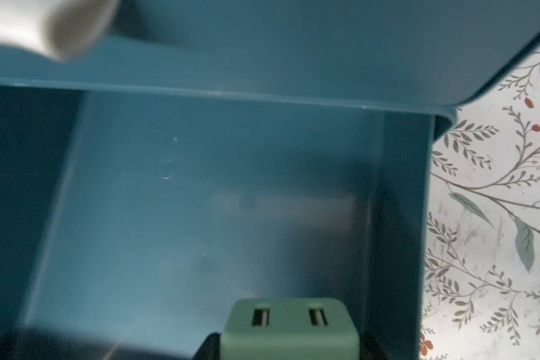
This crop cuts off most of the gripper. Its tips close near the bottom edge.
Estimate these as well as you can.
Lining my fingers up with the mint green plug at (288, 358) takes a sideways move of 0.2 cm left.
